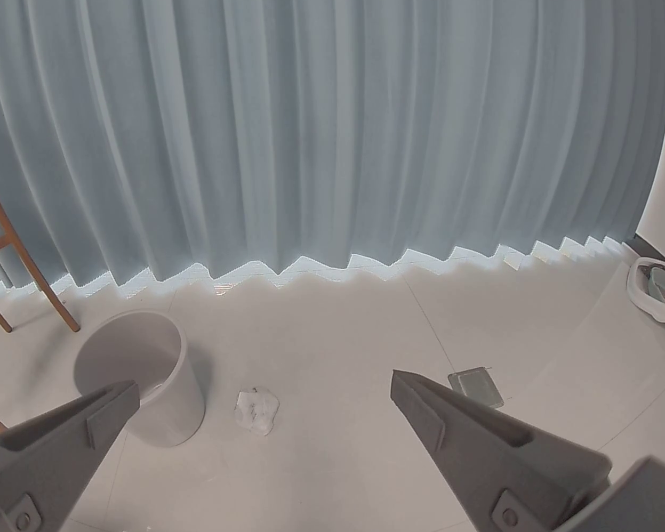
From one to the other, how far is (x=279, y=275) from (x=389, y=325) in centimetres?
37.8

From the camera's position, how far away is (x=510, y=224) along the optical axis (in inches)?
41.57

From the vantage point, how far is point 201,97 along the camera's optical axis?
58.5 centimetres

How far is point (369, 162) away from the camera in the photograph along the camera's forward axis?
2.563 feet

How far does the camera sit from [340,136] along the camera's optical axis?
71.1 centimetres

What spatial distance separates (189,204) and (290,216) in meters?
0.31

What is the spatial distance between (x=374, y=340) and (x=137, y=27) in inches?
40.50

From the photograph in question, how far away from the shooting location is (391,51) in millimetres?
593

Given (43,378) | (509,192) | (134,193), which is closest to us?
(43,378)

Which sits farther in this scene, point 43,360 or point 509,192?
point 509,192

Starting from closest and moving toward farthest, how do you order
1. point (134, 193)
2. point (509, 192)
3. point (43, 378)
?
point (43, 378) → point (134, 193) → point (509, 192)

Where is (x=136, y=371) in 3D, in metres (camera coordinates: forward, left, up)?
(0.522, 0.444, -0.260)

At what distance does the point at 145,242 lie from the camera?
0.76 m

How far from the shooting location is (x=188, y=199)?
72.6 centimetres

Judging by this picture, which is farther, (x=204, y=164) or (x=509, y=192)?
(x=509, y=192)

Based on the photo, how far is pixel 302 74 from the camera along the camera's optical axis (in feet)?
1.90

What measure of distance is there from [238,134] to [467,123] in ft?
2.21

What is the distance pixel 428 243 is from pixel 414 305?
282 mm

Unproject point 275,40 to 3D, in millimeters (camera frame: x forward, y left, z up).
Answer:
(523, 107, 529)

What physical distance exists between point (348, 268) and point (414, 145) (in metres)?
0.45

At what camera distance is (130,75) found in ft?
1.60

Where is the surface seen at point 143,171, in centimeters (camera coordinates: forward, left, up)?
(64.7, 53.4, 27.3)

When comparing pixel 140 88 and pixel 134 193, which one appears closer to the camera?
pixel 140 88
